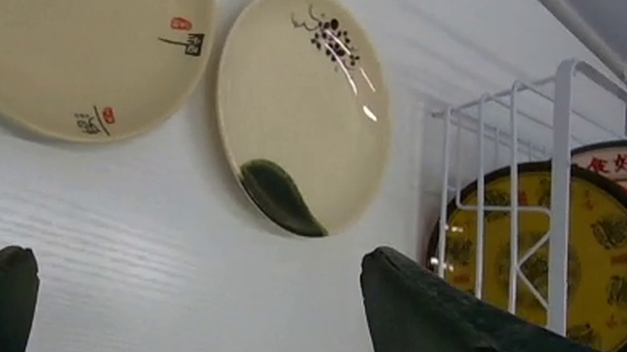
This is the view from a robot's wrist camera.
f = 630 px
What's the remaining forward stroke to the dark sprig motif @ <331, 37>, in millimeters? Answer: 252 mm
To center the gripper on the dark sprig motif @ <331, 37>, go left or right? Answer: right
